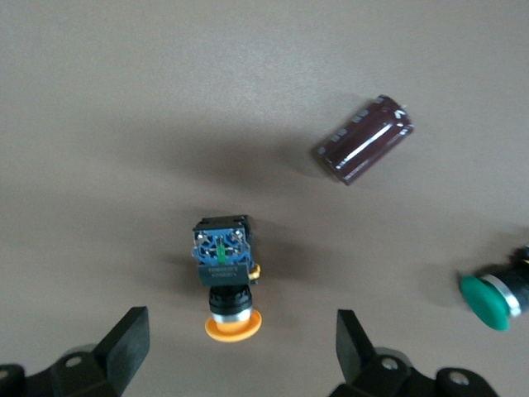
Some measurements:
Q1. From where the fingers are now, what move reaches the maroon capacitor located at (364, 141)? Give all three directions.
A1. right 6.8 centimeters, then up 9.1 centimeters, then forward 3.2 centimeters

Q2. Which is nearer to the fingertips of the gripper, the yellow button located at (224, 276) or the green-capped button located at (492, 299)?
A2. the yellow button

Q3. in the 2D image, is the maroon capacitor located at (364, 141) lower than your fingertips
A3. no

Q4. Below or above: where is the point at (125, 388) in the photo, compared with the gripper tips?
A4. below

